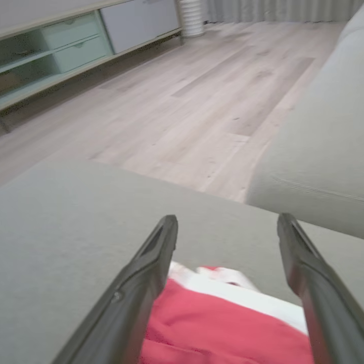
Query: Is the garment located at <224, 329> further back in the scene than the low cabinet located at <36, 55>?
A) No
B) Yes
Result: A) No
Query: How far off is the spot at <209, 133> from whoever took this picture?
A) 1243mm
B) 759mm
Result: A) 1243mm
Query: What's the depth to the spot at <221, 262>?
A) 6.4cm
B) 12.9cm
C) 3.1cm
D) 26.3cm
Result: D) 26.3cm
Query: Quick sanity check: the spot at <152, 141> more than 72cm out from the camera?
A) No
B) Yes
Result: B) Yes
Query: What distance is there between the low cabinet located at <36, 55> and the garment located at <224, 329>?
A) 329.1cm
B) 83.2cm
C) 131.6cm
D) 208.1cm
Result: D) 208.1cm
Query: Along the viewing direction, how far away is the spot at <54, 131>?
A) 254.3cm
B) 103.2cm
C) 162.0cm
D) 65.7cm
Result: C) 162.0cm
